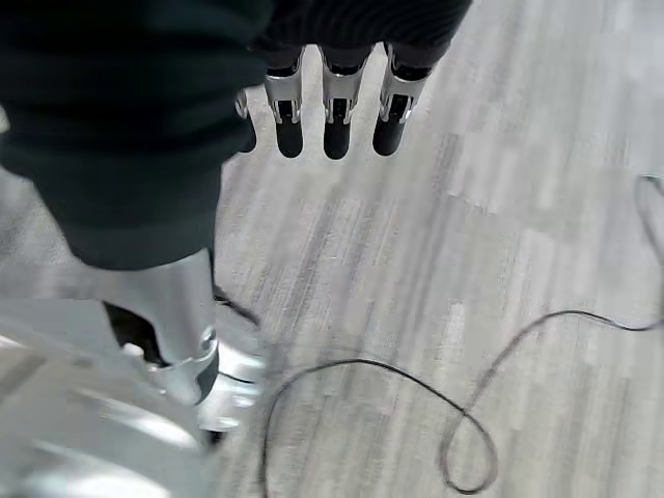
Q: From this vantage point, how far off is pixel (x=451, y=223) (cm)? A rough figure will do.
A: 77 cm.
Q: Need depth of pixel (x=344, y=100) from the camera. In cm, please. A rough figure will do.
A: 16 cm.
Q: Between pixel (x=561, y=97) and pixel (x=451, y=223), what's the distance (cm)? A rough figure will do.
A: 49 cm.
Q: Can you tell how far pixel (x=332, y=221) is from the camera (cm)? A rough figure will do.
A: 72 cm.
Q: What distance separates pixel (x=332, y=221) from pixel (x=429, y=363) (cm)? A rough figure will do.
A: 38 cm.
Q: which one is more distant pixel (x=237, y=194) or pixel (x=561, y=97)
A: Pixel (x=561, y=97).
